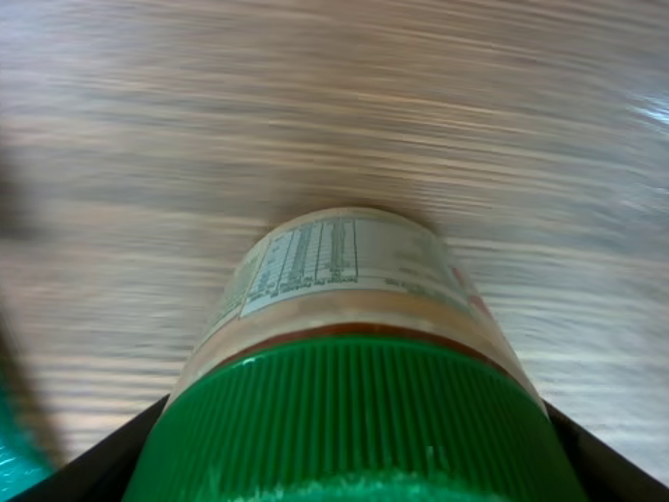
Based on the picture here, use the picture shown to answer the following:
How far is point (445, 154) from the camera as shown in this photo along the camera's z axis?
0.367 feet

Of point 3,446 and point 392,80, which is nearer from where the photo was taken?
point 392,80

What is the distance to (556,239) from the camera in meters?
0.120

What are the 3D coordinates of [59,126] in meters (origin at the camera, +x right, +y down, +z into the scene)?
(-0.066, -0.030, 0.110)

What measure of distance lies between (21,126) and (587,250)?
0.148m

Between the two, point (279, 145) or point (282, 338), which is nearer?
point (282, 338)

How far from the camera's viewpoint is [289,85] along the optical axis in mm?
106

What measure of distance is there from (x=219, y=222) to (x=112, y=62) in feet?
0.144

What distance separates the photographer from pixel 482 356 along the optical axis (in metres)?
0.068

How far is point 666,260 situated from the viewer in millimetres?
123

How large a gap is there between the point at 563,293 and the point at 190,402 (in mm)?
107

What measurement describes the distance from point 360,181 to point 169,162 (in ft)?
0.156

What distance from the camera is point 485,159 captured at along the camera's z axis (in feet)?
0.368

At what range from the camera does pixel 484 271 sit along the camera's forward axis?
12.4cm

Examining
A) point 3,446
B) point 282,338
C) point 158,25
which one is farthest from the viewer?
point 3,446

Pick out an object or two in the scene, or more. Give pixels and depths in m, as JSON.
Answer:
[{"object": "green-capped jar", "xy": [346, 405], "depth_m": 0.054}]

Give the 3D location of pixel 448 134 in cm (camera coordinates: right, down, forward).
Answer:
(2.8, -2.9, 11.0)

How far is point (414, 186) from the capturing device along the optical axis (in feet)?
0.378
